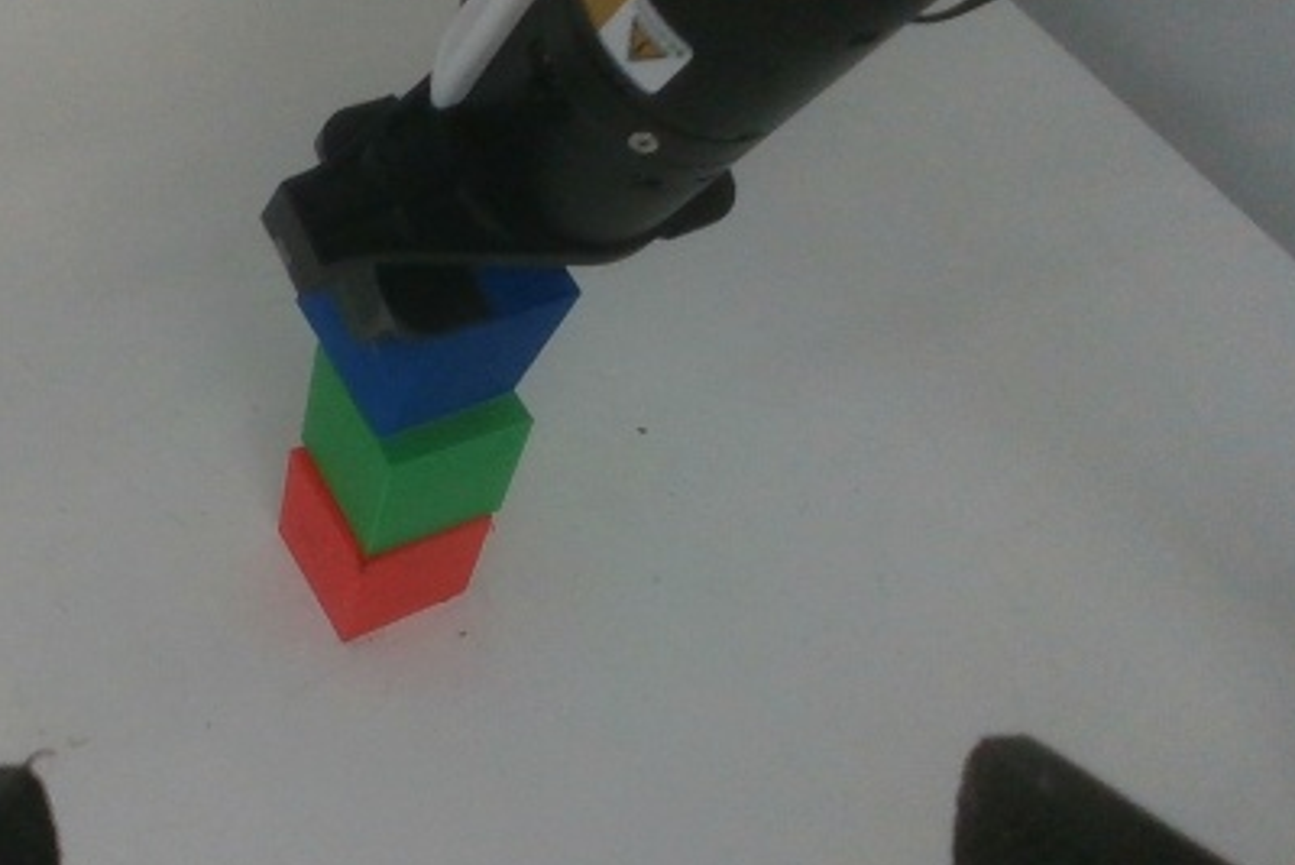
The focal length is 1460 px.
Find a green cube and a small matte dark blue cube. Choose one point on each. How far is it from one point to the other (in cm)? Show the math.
Green cube: at (419, 481), depth ~ 43.0 cm
Small matte dark blue cube: at (419, 380), depth ~ 38.7 cm
Difference in the image plane ~ 2.6 cm
Depth difference = 43.0 - 38.7 = 4.3 cm
Straight-line distance = sqrt(difference in the image plane**2 + depth difference**2) = sqrt(2.6**2 + 4.3**2) = 5.0 cm
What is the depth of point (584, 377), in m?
0.573
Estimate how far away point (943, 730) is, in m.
0.510
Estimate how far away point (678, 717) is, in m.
0.497
